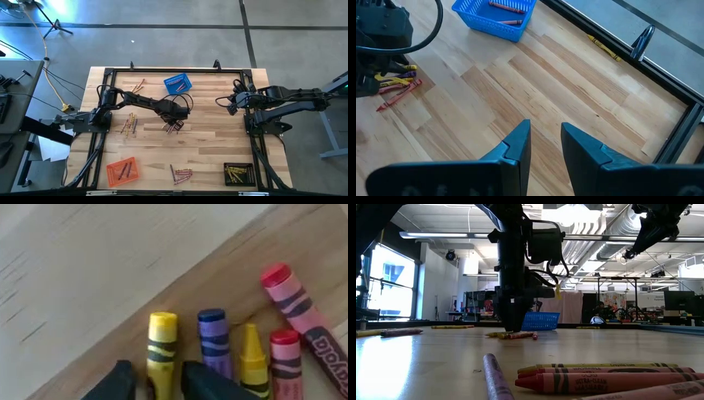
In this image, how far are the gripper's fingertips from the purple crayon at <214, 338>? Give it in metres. 0.028
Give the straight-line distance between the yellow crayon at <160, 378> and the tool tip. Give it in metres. 0.015
